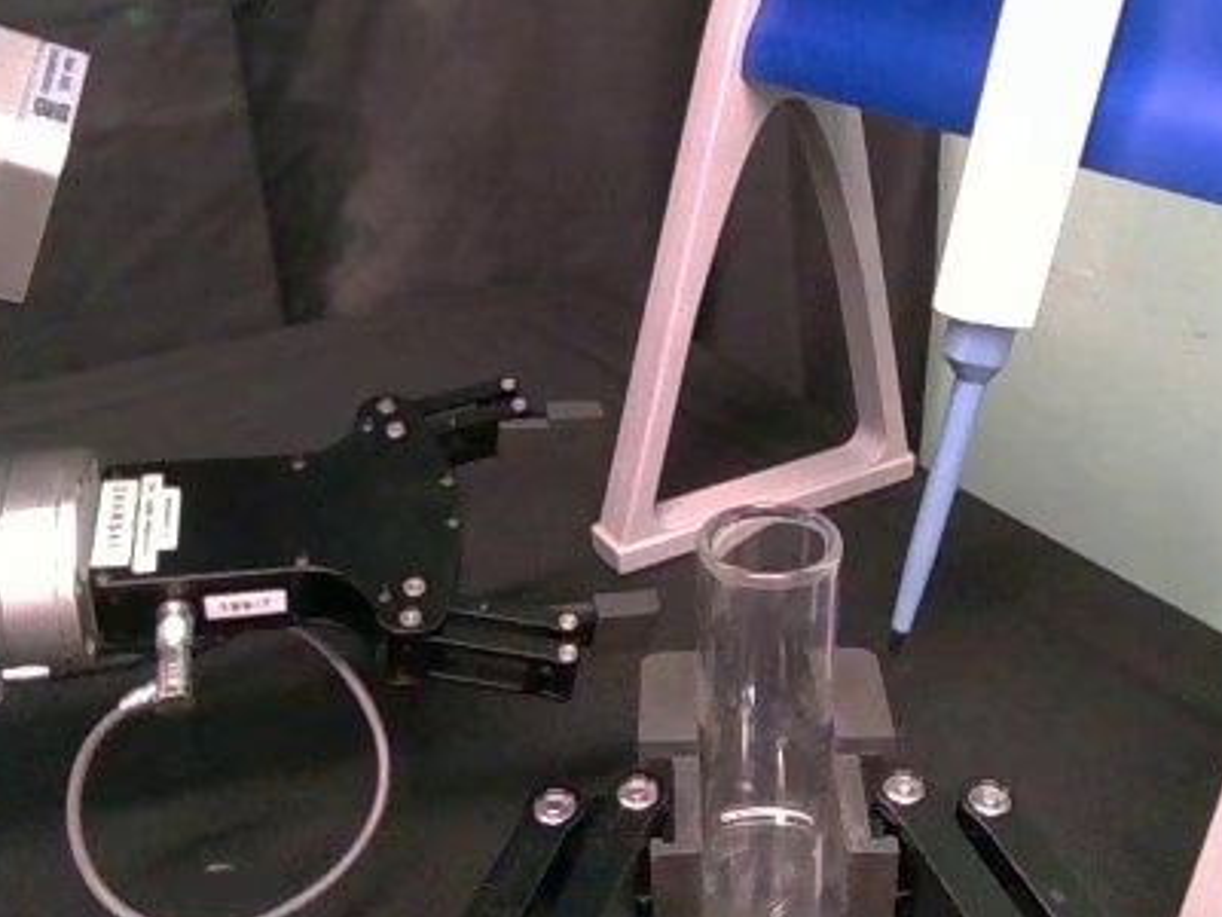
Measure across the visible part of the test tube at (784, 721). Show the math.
Physical span: about 1.6 cm
Edges: (701, 721), (832, 721)
Span in the image = 832 - 701 = 131 px
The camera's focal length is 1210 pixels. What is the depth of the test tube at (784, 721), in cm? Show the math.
Depth = focal length * physical span / span in the image = 1210 * 1.6 / 131 = 14.8 cm
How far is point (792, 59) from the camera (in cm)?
44.0
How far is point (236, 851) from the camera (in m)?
0.368
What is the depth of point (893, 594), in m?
0.500
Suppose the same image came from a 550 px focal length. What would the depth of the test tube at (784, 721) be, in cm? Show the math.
Depth = focal length * physical span / span in the image = 550 * 1.6 / 131 = 6.7 cm
